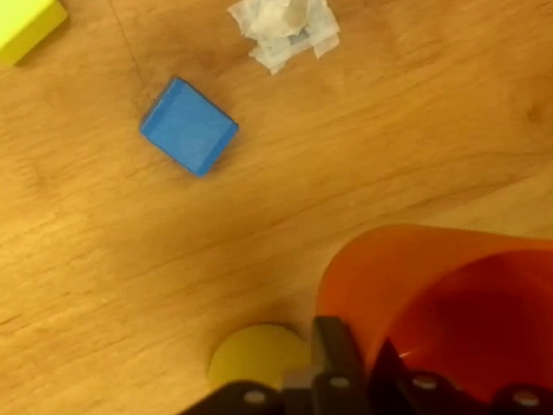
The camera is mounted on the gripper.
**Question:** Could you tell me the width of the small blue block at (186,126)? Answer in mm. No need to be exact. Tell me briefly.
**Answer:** 34 mm or so.

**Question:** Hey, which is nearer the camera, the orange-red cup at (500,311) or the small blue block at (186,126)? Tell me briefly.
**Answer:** I'd say the orange-red cup.

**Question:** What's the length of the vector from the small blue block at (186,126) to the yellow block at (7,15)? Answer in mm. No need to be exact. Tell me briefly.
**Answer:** 79 mm or so.

